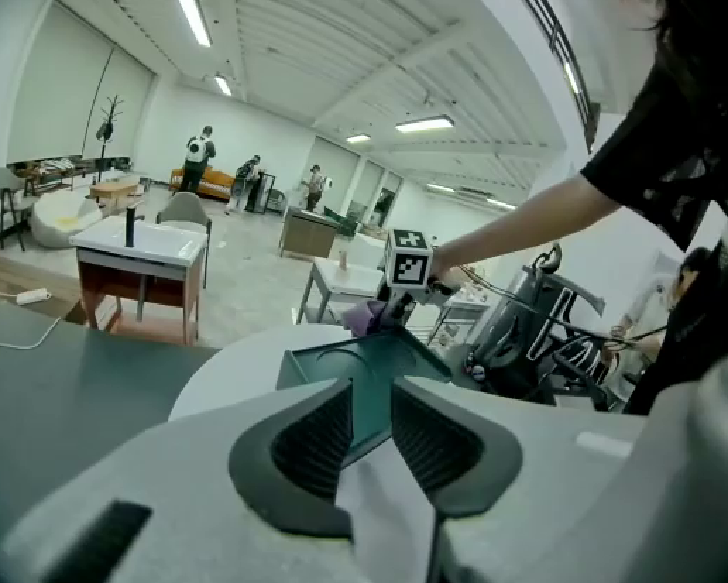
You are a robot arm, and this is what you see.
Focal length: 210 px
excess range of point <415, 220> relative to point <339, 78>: 227 centimetres.
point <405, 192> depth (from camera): 444 centimetres.
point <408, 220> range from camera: 458 centimetres.
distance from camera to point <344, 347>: 32 centimetres.
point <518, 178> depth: 312 centimetres.
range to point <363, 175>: 441 centimetres.
